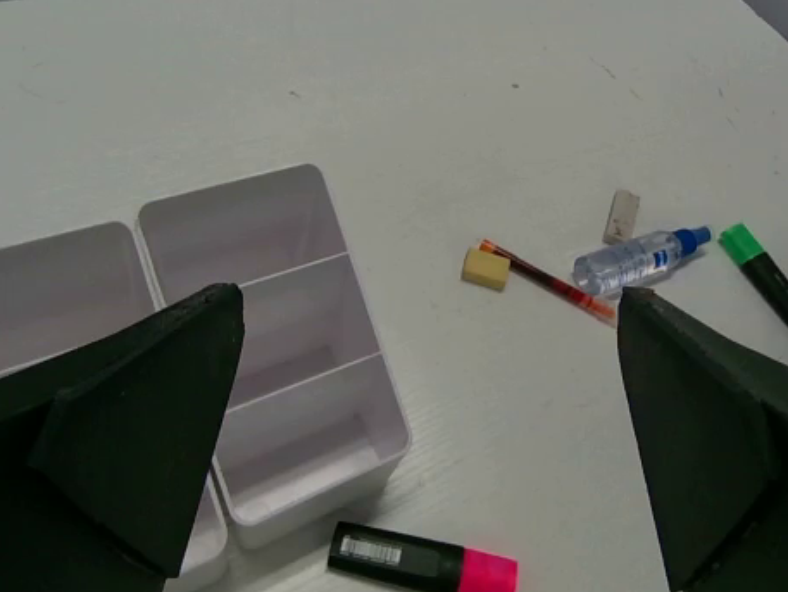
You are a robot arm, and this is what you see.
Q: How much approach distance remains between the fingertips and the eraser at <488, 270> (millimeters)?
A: 208 mm
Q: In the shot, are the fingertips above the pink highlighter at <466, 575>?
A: yes
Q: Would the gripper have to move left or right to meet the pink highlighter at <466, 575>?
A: right
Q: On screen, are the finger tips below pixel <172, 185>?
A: yes
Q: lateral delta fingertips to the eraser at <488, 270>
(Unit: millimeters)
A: right: 32 mm
